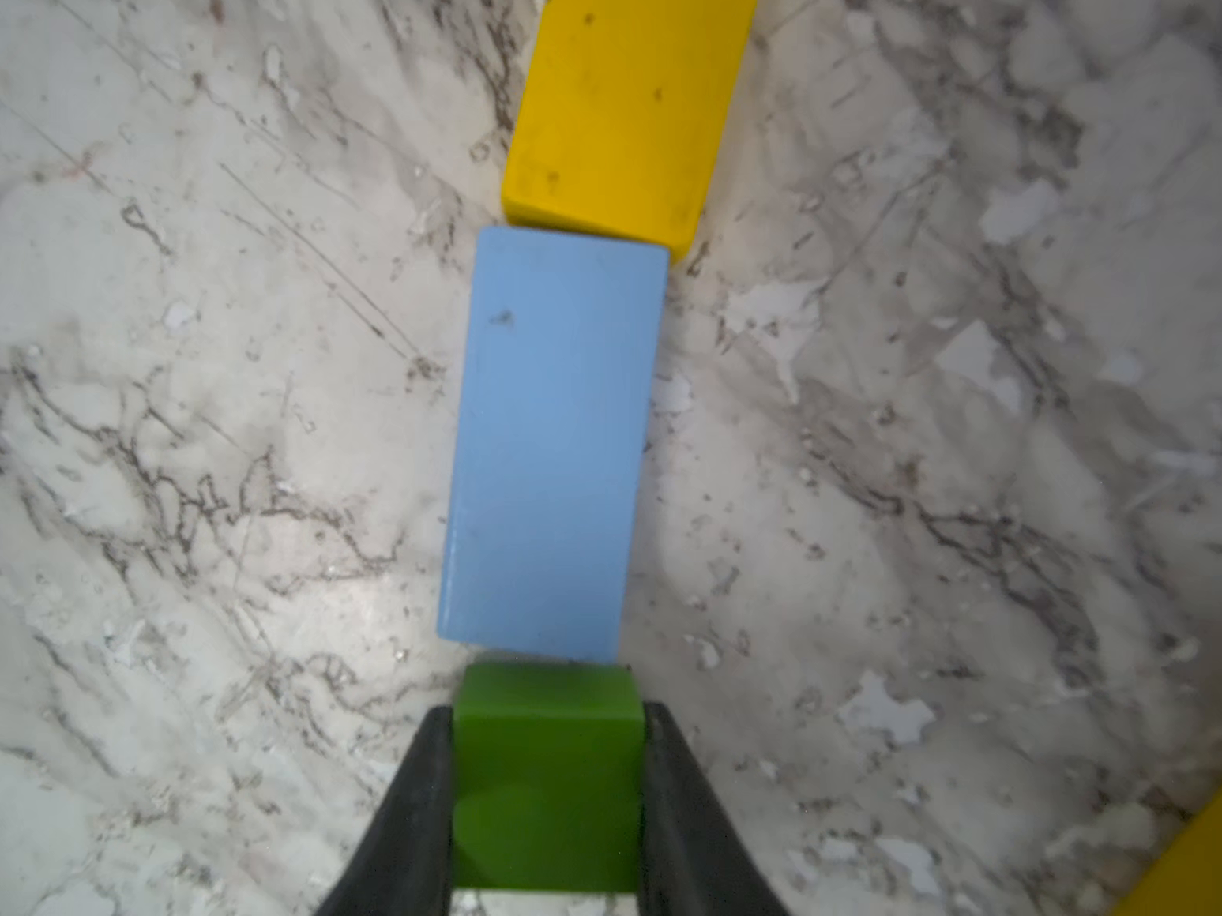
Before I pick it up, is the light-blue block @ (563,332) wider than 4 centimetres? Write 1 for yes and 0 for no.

0

